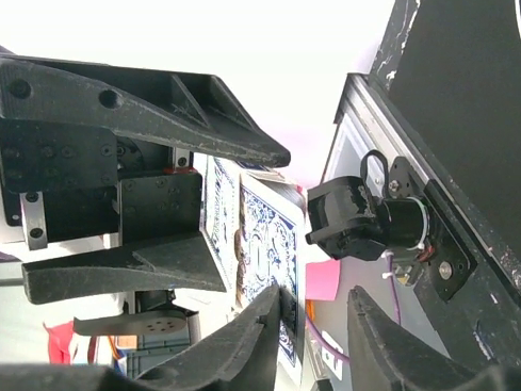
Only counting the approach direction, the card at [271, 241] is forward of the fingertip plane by two centimetres.
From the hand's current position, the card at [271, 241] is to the left.
